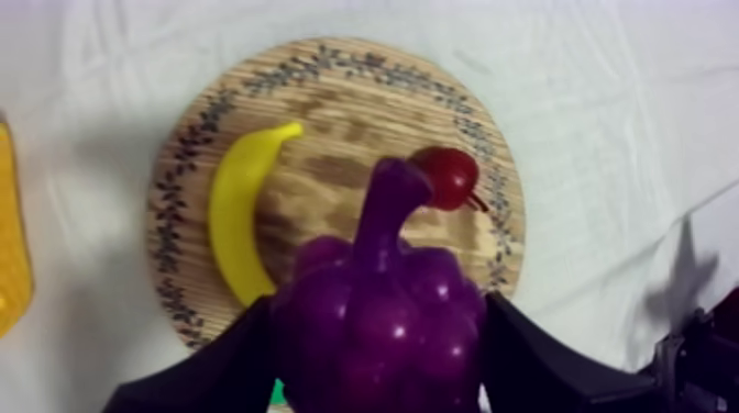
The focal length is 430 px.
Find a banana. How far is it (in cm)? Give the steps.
Position in the image: (247, 163)
Opposite edges: (233, 291), (261, 131)
Size in pixels = sqrt((261 - 233)^2 + (291 - 131)^2) = 162 px
Physical size: about 12.2 cm
Depth = focal length * physical size / size in pixels = 430 * 12.2 / 162 = 32.4 cm
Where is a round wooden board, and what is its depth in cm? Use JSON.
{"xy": [378, 104], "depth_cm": 34.3}
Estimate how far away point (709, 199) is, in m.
0.449
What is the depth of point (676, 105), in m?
0.423
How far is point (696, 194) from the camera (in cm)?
44.1
